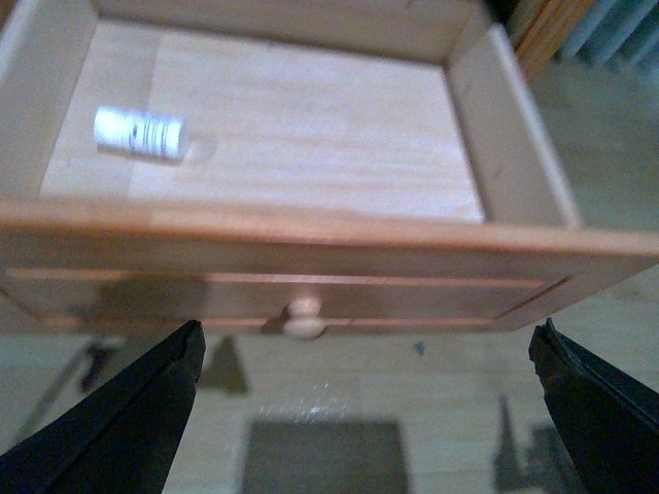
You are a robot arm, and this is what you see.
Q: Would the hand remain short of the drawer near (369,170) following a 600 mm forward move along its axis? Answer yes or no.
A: No
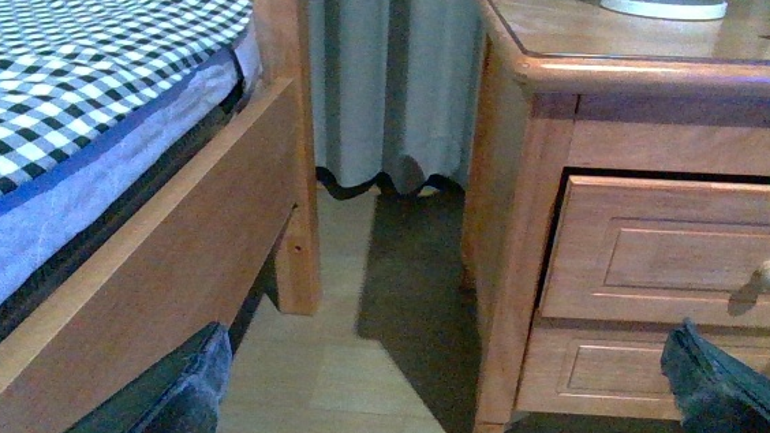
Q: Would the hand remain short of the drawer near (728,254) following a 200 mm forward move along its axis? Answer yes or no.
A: Yes
